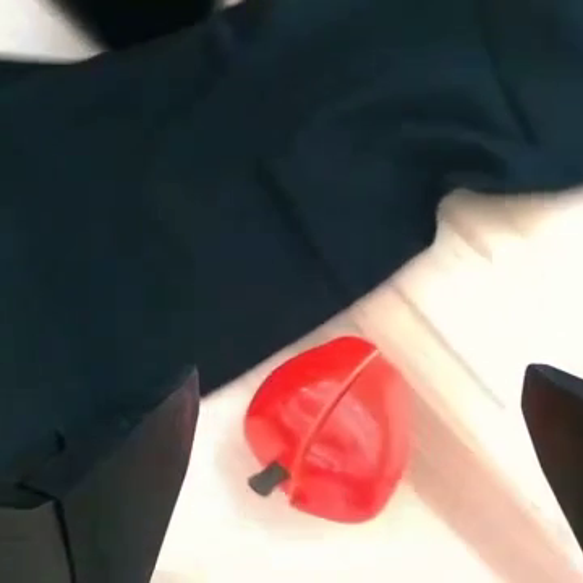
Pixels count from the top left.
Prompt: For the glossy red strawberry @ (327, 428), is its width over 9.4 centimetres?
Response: no

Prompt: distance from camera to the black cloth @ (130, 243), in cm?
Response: around 22.2 centimetres

